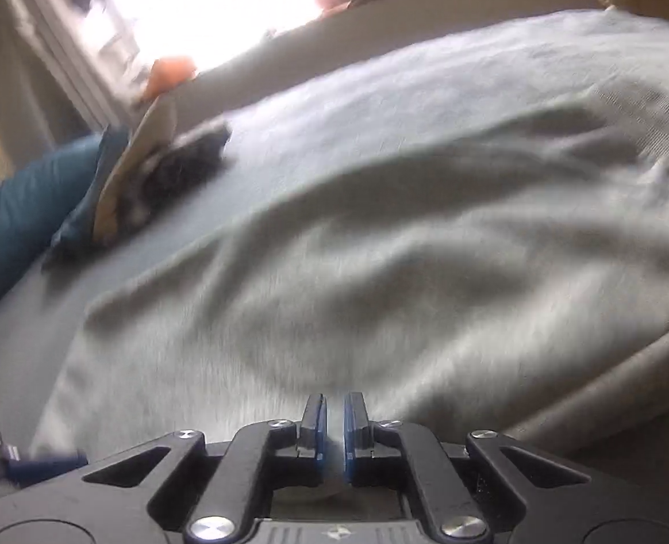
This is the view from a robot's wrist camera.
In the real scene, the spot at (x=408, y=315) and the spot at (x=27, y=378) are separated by 38.3 cm, point to point.
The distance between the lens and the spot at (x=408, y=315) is 19.1 cm.
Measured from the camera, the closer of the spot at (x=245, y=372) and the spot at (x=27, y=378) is the spot at (x=245, y=372).
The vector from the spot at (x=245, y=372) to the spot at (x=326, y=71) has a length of 152.9 cm.
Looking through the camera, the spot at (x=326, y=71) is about 150.8 cm away.
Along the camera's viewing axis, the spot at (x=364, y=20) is 138.7 cm out.
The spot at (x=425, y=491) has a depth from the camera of 6.3 cm.
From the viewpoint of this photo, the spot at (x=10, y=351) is 43.1 cm away.
